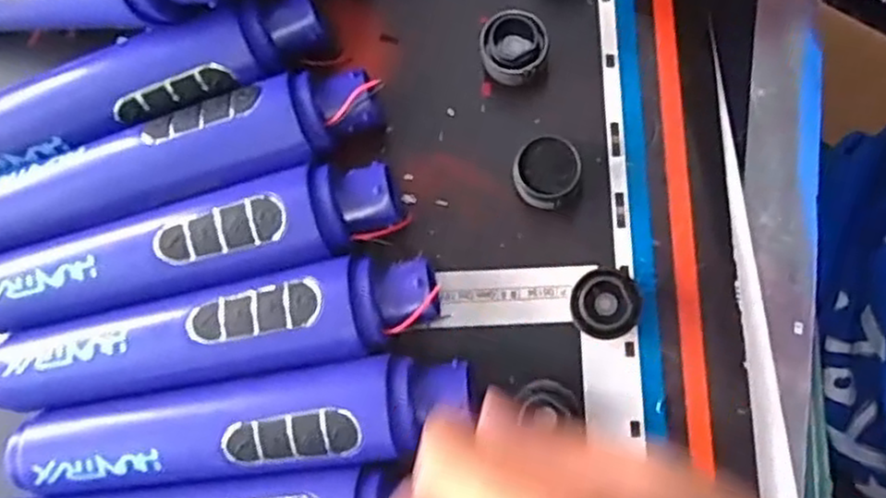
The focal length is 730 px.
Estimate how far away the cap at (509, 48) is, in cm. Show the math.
Edge pixels: (513, 9), (513, 87)
Real size ≈ 3.5 cm
Size in the image = 87 − 9 = 78 px
Depth = focal length × real size ÷ size in the image = 730 × 3.5 ÷ 78 = 32.8 cm
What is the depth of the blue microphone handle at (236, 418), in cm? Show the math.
Edge pixels: (6, 472), (472, 394)
Real size ≈ 18.8 cm
Size in the image = √((472 − 6)² + (472 − 394)²) = 472 px
Depth = focal length × real size ÷ size in the image = 730 × 18.8 ÷ 472 = 29.1 cm
